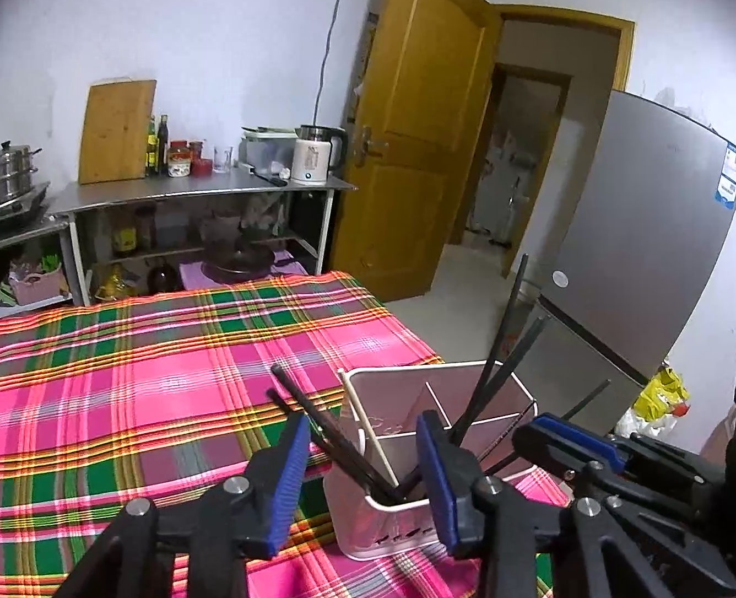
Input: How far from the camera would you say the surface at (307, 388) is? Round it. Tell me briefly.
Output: 39 cm or so.
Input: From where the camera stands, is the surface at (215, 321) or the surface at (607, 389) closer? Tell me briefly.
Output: The surface at (215, 321), it seems.
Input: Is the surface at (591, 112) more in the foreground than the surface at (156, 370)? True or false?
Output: False
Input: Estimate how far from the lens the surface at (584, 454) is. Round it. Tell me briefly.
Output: Maybe 12 cm.
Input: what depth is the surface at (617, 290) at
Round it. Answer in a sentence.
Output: I'd estimate 82 cm.
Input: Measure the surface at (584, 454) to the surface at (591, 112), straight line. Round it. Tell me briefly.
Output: About 292 cm apart.
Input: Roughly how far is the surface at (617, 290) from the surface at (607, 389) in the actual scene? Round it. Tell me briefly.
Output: About 31 cm, straight-line.
